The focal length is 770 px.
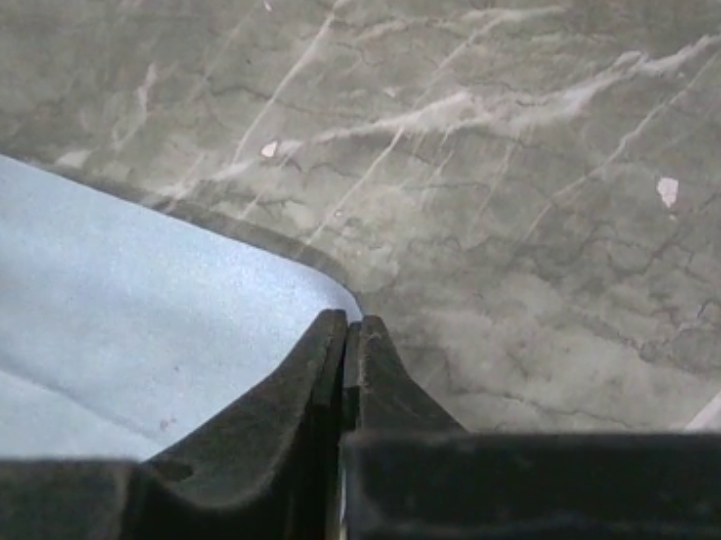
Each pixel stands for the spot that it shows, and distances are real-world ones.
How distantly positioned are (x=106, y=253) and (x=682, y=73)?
0.124 m

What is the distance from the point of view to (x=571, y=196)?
147mm

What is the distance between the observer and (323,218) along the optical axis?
0.520 feet

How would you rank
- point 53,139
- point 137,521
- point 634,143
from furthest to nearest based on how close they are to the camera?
point 53,139, point 634,143, point 137,521

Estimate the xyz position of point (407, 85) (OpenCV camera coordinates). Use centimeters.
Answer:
(0.9, -3.7, 15.2)

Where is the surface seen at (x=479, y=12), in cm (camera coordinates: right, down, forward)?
(2.3, -5.0, 14.7)

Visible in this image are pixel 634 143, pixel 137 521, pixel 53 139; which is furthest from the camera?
pixel 53 139

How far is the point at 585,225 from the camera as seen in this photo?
0.147 metres

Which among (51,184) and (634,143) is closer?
(634,143)

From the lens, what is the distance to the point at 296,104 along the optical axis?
0.157 meters

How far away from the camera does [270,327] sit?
161 millimetres

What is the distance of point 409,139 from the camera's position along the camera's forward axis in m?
0.153

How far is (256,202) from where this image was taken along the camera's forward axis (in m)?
0.161

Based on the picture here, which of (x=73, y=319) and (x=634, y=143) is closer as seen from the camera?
(x=634, y=143)

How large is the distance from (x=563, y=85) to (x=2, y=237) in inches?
5.00

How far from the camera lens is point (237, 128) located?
161 millimetres

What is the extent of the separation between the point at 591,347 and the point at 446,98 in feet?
0.184

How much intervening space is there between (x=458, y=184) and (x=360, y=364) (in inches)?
1.93

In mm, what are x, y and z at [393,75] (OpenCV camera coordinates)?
(7, -39, 152)

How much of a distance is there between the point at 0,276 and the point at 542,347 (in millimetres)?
121

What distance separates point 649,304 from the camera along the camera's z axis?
146 mm

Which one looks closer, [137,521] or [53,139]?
[137,521]

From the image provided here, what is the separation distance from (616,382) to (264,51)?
9.7 centimetres
